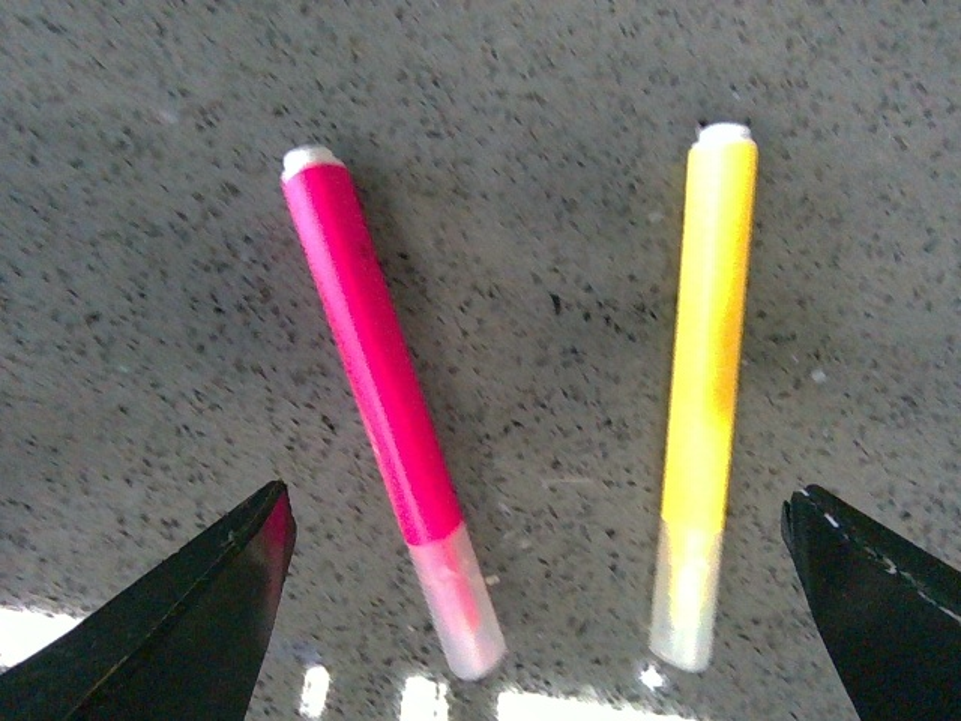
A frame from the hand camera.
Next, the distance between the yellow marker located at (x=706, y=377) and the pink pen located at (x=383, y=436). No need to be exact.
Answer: around 76 mm
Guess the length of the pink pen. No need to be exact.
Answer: around 136 mm
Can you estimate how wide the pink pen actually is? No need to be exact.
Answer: around 15 mm
